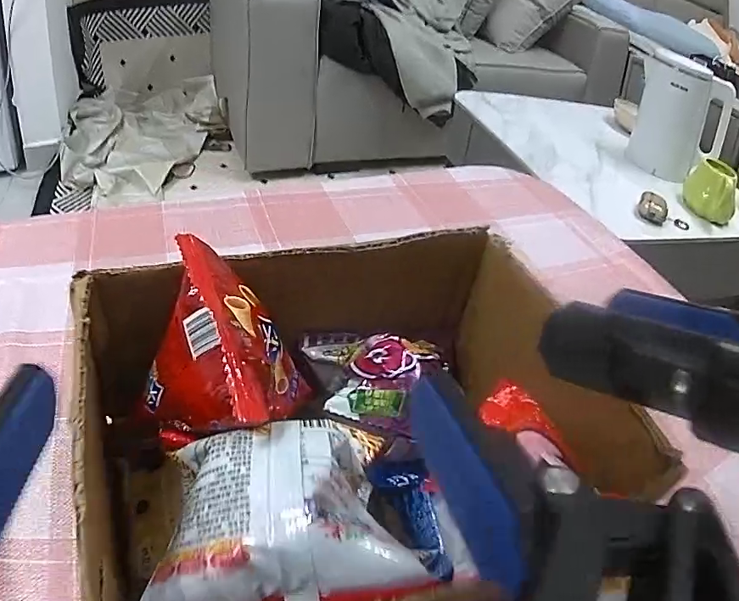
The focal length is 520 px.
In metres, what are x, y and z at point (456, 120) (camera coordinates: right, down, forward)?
(0.207, -0.392, 1.118)

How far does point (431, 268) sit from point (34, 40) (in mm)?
1446

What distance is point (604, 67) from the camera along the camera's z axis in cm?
165.5

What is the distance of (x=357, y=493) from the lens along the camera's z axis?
15.8 cm

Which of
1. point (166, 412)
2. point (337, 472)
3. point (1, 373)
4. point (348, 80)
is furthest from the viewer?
point (348, 80)

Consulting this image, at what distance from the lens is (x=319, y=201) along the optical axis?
47.5 cm

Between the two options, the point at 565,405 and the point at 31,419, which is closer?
the point at 31,419

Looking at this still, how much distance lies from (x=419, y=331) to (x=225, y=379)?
14.0 centimetres

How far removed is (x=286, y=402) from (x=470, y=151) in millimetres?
963

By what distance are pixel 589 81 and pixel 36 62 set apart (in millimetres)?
1840

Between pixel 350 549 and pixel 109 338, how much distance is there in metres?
0.146

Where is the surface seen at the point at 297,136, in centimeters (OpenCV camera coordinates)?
(-18.9, -44.7, 136.7)

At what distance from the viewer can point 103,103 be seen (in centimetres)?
156.4

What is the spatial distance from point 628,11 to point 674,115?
54.09 inches

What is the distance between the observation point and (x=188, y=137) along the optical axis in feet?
5.115

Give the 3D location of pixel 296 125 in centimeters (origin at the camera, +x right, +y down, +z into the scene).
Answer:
(-18.7, -47.1, 134.4)

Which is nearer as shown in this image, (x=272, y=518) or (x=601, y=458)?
(x=272, y=518)

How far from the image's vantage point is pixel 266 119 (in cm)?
130.1

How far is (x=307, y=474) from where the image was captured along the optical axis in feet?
0.497

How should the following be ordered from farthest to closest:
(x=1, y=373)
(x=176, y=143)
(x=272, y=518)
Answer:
(x=176, y=143) > (x=1, y=373) > (x=272, y=518)

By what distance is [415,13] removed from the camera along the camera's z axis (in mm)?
1402

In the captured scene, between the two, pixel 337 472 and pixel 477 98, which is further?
pixel 477 98

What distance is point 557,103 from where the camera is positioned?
1183 millimetres
